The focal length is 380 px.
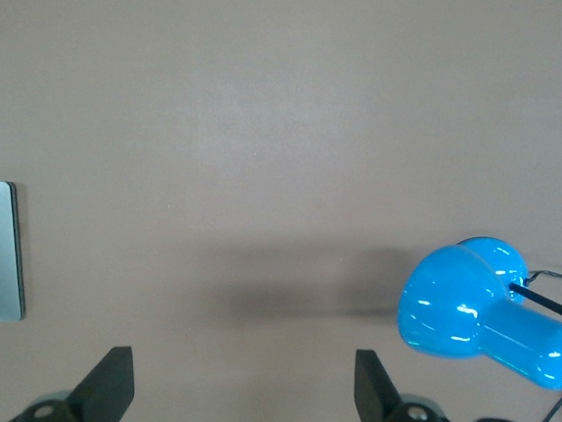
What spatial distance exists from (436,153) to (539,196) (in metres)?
0.171

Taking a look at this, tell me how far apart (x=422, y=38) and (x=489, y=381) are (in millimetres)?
536

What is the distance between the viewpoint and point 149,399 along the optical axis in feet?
1.927

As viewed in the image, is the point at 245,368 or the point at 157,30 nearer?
the point at 157,30

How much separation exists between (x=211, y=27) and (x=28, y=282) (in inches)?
18.37

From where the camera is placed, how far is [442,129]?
0.557 metres

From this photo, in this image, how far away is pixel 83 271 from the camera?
0.563 m

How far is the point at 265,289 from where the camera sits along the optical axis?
0.574 metres

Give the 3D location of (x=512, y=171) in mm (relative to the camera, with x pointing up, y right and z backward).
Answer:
(58, 344, -566)

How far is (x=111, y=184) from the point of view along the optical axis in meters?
0.552

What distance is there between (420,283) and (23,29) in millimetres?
614

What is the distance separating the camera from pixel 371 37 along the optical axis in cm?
54.1

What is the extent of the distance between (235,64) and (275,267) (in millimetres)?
301

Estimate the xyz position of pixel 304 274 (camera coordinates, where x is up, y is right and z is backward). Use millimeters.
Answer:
(-97, 35, -574)

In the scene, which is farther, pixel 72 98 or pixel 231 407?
pixel 231 407

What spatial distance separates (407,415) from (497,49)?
23.47 inches

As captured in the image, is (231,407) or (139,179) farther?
(231,407)

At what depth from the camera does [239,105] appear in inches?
21.47

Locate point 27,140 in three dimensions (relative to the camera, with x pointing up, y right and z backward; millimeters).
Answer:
(103, -369, -542)

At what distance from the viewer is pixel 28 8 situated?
524mm

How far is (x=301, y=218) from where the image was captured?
0.565 metres
